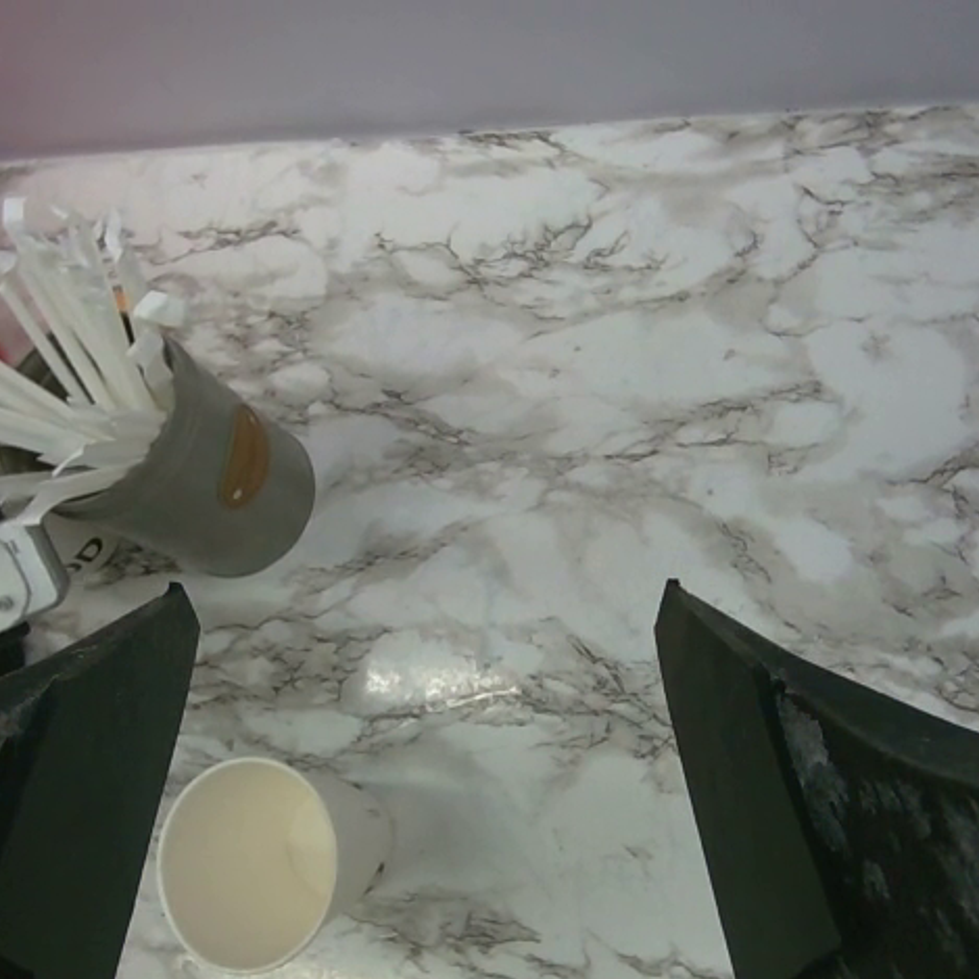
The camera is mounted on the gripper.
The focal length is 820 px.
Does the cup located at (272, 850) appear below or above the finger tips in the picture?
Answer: below
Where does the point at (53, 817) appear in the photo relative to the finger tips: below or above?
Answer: below
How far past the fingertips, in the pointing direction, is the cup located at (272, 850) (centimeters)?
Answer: 6.9
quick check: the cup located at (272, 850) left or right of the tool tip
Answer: left
